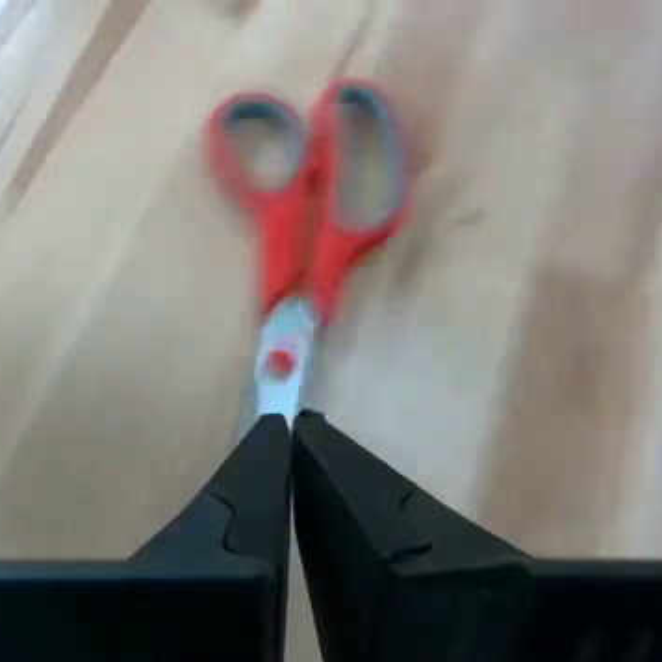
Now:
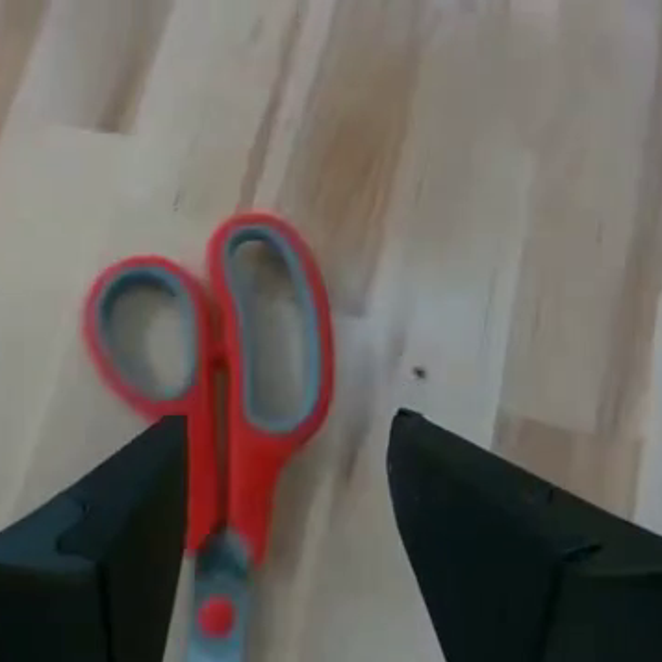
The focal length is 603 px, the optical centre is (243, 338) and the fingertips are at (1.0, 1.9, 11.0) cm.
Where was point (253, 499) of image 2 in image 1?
[326, 272]
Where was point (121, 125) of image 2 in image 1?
[245, 9]
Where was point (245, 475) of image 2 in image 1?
[323, 251]
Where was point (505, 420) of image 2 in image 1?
[539, 264]
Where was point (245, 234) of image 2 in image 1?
[342, 92]
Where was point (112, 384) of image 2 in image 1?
[221, 177]
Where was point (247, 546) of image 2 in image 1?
[317, 311]
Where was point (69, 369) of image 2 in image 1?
[184, 167]
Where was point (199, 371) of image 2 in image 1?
[298, 176]
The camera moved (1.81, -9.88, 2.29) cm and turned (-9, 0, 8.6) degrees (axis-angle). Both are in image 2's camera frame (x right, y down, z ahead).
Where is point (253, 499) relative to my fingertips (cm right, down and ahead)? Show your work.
In image 1: (326, 272)
Lens distortion: small
Corrected for the turn = (326, 272) rotated by (9, 0, -8.6) degrees = (310, 162)
Parallax in y = 162 - 499 = -337 px
Pixels from centre = 162 - 338 = -176 px
Depth = (focal length × move down - pixels from centre × move ahead) / parallax = (603 × (-9.88) - (-176) × 2.29) / (-337) = (-5957.64 - (-403.04)) / (-337) = -5554.6 / (-337) = 16.5 cm
Right of the camera = (x - centre x) × depth / focal length = (253 - 243) × 16.5 / 603 = 0.3 cm
Down from the camera = (y - centre y) × depth / focal length = (499 - 338) × 16.5 / 603 = 4.4 cm
Offset = (right, down, depth) - fingertips = (0.3, 4.4, 16.5) - (1.0, 1.9, 11.0) = (-0.7, 2.5, 5.5) cm
Between the fingers? no
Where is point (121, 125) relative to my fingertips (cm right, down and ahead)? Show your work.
In image 1: (245, 9)
Lens distortion: small
Corrected for the turn = (245, 9) rotated by (9, 0, -8.6) degrees = (183, -122)
Parallax in y = -122 - 125 = -247 px
Pixels from centre = -122 - 338 = -460 px
Depth = (focal length × move down - pixels from centre × move ahead) / parallax = (603 × (-9.88) - (-460) × 2.29) / (-247) = (-5957.64 - (-1053.4)) / (-247) = -4904.24 / (-247) = 19.9 cm
Right of the camera = (x - centre x) × depth / focal length = (121 - 243) × 19.9 / 603 = -4.0 cm
Down from the camera = (y - centre y) × depth / focal length = (125 - 338) × 19.9 / 603 = -7.0 cm
Offset = (right, down, depth) - fingertips = (-4.0, -7.0, 19.9) - (1.0, 1.9, 11.0) = (-5.0, -8.9, 8.9) cm
Between the fingers? no
